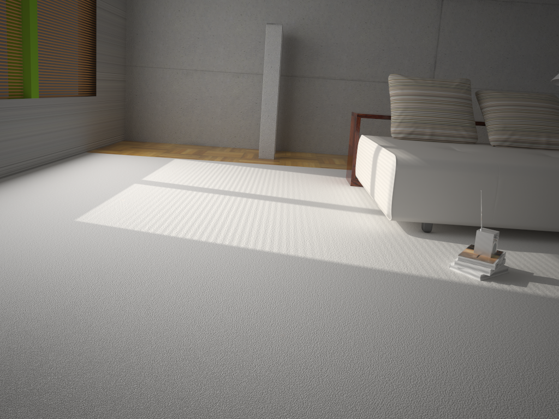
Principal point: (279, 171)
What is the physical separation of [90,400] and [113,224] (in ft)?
5.76

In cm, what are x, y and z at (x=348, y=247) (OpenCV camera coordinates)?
(41, 45, 287)

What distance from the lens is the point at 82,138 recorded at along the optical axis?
567 cm

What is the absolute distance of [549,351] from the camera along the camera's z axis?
70.9 inches

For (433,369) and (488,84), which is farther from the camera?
(488,84)

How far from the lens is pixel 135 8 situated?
6851 millimetres

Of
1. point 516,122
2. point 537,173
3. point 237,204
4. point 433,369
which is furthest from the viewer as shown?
point 516,122

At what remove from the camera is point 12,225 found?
9.43 ft

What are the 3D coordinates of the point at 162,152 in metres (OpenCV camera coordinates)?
(-1.50, -0.24, 6.21)

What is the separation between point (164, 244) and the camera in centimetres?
271

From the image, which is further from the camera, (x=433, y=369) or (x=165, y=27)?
(x=165, y=27)

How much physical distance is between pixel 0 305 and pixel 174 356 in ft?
2.60

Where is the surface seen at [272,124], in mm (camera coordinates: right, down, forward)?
(-94, -595, 6134)

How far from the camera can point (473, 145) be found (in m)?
4.23

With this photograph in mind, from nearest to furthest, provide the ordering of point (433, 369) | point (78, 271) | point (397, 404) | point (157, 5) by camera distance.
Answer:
point (397, 404)
point (433, 369)
point (78, 271)
point (157, 5)

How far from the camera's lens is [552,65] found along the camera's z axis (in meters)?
6.87

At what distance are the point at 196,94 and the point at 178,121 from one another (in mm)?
489

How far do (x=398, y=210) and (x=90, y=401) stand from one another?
2277 millimetres

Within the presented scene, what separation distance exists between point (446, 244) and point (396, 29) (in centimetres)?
455

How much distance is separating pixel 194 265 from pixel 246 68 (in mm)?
4944

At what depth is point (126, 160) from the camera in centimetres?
540

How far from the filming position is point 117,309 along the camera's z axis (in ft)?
6.28
